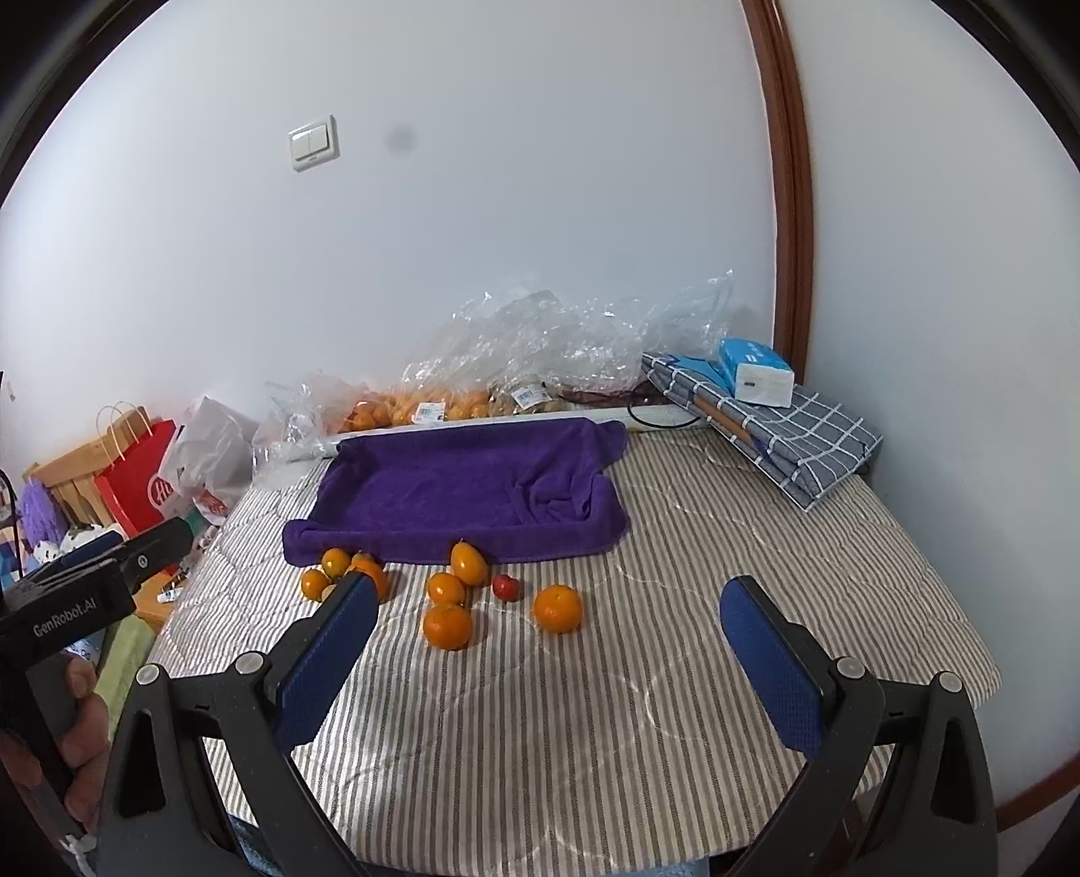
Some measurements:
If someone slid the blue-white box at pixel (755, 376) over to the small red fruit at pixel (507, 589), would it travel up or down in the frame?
Down
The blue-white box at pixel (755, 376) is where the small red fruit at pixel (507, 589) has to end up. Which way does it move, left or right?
Right
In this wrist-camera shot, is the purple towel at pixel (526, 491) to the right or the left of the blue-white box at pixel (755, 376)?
Left
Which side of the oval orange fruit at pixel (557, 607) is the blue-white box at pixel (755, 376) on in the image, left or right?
Right
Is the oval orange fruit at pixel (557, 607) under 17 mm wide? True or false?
False
